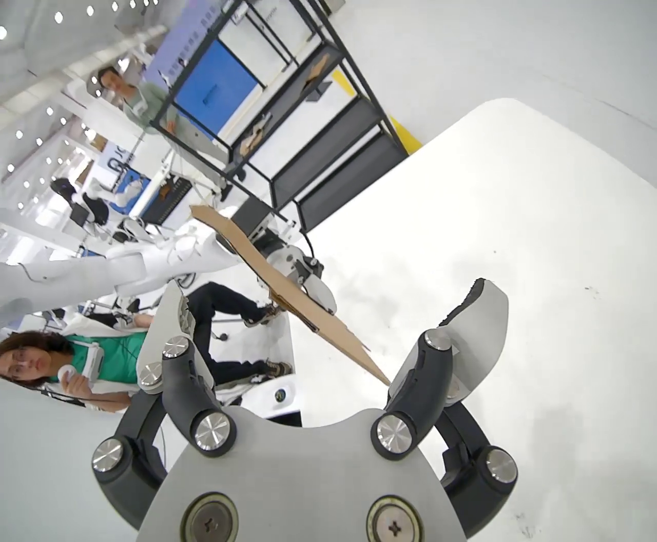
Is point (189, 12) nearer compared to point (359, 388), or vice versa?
point (359, 388)

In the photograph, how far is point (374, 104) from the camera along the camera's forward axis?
105.1cm

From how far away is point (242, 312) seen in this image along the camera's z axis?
1.359 metres

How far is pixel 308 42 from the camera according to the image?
2946mm

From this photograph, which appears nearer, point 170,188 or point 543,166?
point 543,166

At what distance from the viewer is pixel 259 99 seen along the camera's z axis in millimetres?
3172

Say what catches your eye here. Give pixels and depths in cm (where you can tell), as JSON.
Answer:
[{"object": "carton", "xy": [308, 312]}, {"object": "black shelving rack", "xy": [319, 117], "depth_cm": 213.0}]

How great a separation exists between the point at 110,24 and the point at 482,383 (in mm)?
6759

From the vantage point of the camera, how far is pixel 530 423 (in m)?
0.244

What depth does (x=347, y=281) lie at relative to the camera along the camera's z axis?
510mm

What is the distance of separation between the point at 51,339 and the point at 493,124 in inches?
61.44

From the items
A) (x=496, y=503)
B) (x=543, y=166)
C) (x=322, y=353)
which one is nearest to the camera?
(x=496, y=503)

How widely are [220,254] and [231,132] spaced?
3.571m

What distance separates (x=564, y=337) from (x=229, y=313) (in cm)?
130.8

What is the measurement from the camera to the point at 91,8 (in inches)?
134.72

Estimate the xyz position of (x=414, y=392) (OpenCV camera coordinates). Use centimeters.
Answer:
(2.9, 3.9, 6.8)

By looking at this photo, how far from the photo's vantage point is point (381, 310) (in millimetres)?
429

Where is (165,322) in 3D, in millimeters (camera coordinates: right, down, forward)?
(-62, 26, 100)
